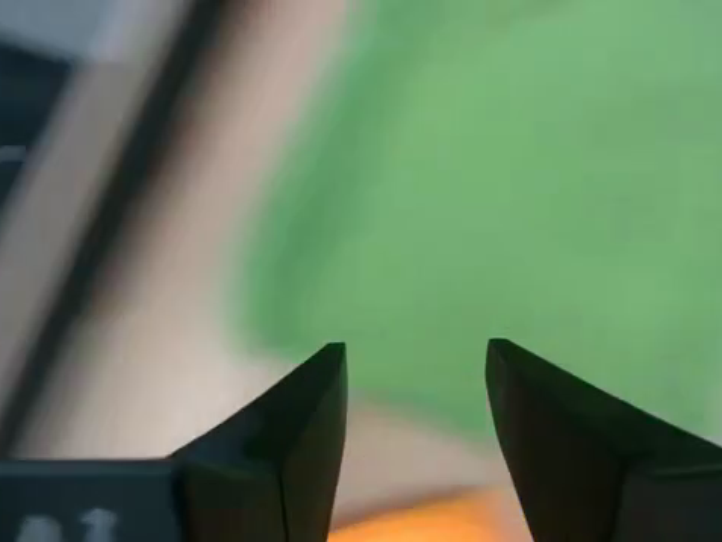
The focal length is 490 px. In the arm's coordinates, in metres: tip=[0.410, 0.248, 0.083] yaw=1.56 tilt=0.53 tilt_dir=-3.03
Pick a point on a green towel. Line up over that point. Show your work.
Green towel: pixel (532, 196)
Where the gripper would land: (410, 363)
Error right in the picture ~ 0.049 m
Error up in the picture ~ 0.066 m
Picture right, in the arm's axes = (cos(yaw), sin(yaw)) = (cos(1.56), sin(1.56)) = (0.011, 1.000)
Picture up, in the arm's axes = (-sin(yaw), cos(yaw)) = (-1.000, 0.011)
Move = error right * picture right + error up * picture up = 0.049 * (0.011, 1.000) + 0.066 * (-1.000, 0.011) = (-0.065, 0.050) m
Target = tip + move = (0.410, 0.248) + (-0.065, 0.050) = (0.345, 0.298) m
Distance to move = sqrt((-0.065)**2 + 0.050**2) = 0.082 m
Already lined up (within 0.02 m)? 0.082 >= 0.02, so no
